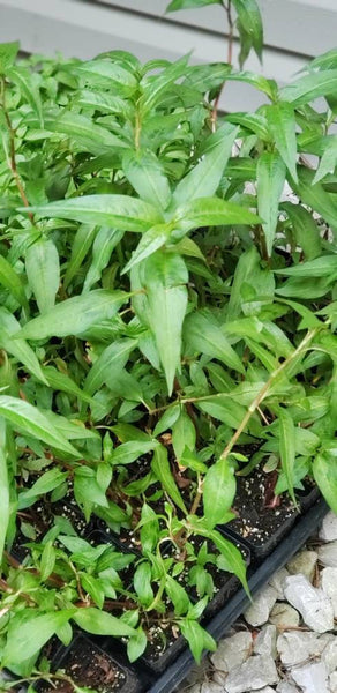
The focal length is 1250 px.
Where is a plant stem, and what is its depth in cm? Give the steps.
Location: (267, 389)
Edge pixels: (221, 456), (315, 327)
Apparent size = sqrt((315 - 221)**2 + (456 - 327)**2) = 160 px
Actual size ~ 11.5 cm
Depth = focal length * actual size / apparent size = 1250 * 11.5 / 160 = 89.8 cm
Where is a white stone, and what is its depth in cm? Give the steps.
Location: (309, 603)
Edge pixels: (289, 576), (331, 630)
Apparent size = sqrt((331 - 289)**2 + (630 - 576)**2) = 68 px
Actual size ~ 5.8 cm
Depth = focal length * actual size / apparent size = 1250 * 5.8 / 68 = 106.6 cm
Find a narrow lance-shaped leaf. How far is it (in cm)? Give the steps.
Location: (166, 307)
Edge pixels: (164, 253), (171, 392)
Apparent size = sqrt((171 - 164)**2 + (392 - 253)**2) = 139 px
Actual size ~ 8.9 cm
Depth = focal length * actual size / apparent size = 1250 * 8.9 / 139 = 80.0 cm
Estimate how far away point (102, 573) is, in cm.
97.2
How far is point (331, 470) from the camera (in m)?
0.962
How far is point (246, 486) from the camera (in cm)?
109.8
